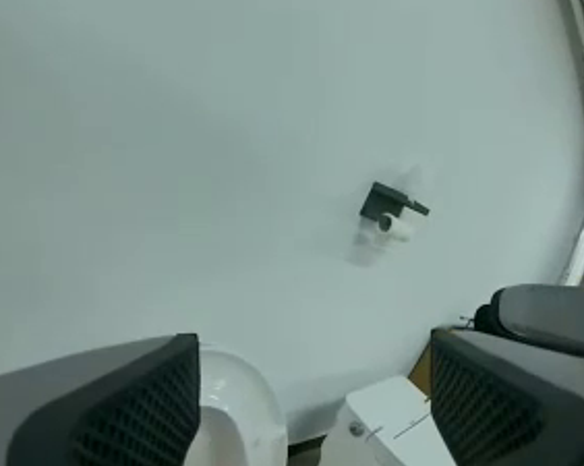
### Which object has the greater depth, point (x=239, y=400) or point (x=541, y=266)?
Of point (x=239, y=400) and point (x=541, y=266), the more remote from the camera is point (x=541, y=266).

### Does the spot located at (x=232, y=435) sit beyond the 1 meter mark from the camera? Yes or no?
no

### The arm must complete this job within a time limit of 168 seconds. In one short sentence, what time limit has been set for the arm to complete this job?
The time limit is 168 seconds.

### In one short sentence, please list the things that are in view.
In view are two gripper fingers, a pale surface, a small black and white object, a glossy white rounded object and a white boxy object.

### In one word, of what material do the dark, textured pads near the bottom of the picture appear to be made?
Rubber

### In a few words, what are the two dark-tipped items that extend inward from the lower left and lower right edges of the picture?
The fingers of a gripper

